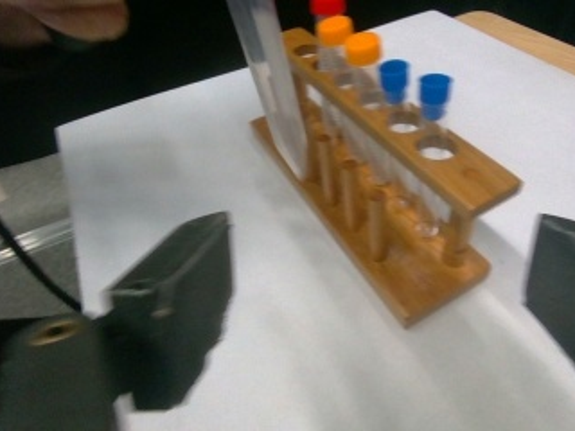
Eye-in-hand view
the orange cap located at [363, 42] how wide 1.9 cm
